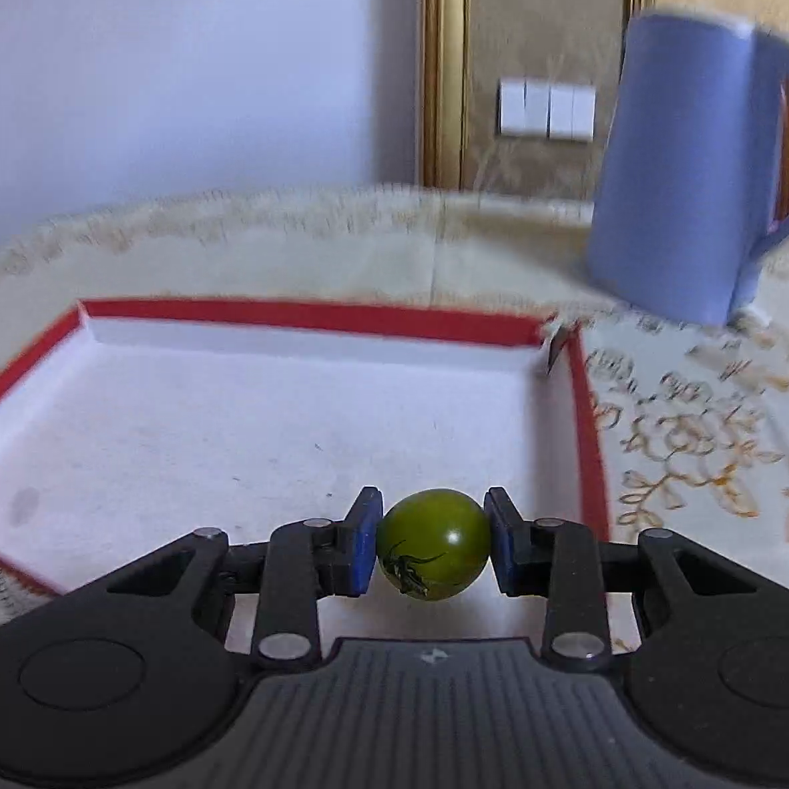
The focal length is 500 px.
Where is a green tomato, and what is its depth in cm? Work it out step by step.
Pixel: (432, 542)
Endpoints: (390, 580), (478, 505)
Span in pixels = sqrt((478 - 390)^2 + (580 - 505)^2) = 116 px
True span: about 3.1 cm
Distance from the camera = focal length * true span / span in pixels = 500 * 3.1 / 116 = 13.4 cm
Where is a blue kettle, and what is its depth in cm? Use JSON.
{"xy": [684, 229], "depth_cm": 29.9}
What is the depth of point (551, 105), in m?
0.727
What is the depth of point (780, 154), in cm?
26.1
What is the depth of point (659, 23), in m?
0.245
